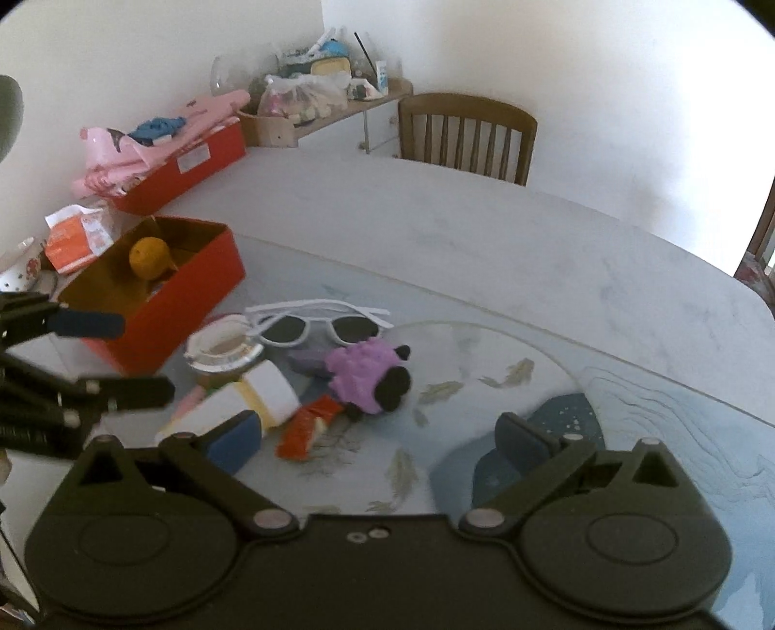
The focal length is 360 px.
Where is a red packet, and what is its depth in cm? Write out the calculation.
Pixel: (307, 428)
Endpoints: (292, 416), (318, 437)
Apparent size = sqrt((318 - 292)**2 + (437 - 416)**2) = 33 px
True size ~ 2.3 cm
Depth = focal length * true size / apparent size = 360 * 2.3 / 33 = 25.1 cm
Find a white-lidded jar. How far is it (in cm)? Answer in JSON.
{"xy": [221, 347], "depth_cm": 27.6}
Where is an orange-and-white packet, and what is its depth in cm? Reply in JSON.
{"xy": [75, 238], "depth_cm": 41.5}
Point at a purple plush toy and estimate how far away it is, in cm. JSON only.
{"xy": [367, 375], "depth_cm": 23.9}
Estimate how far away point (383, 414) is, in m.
0.26
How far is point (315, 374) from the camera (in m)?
0.28
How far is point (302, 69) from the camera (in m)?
0.81
